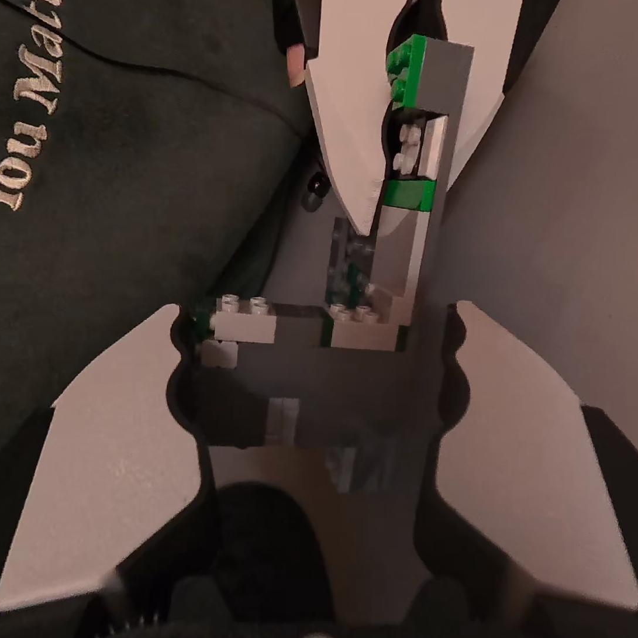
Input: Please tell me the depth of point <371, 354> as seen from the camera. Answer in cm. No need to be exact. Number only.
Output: 13
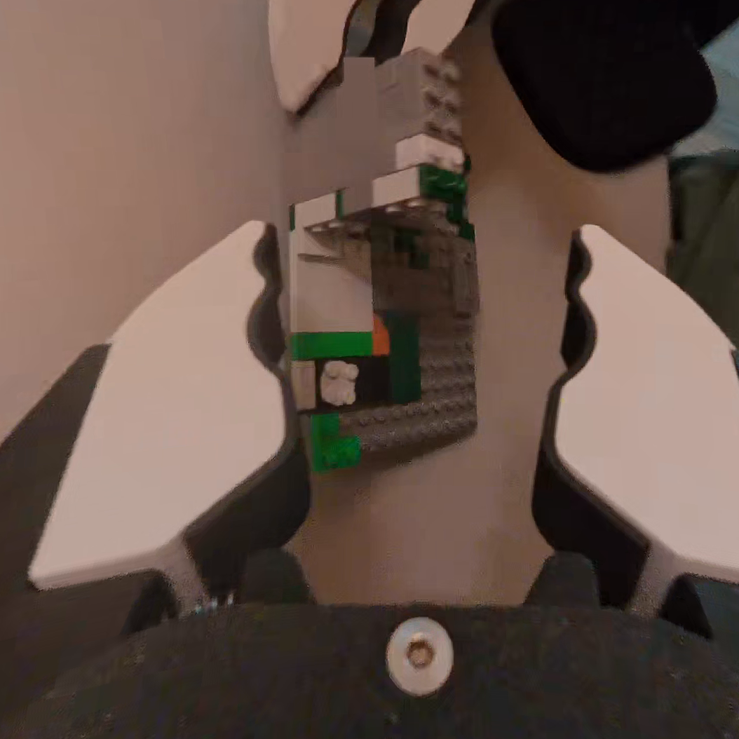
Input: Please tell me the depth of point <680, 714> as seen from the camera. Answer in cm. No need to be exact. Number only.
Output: 5
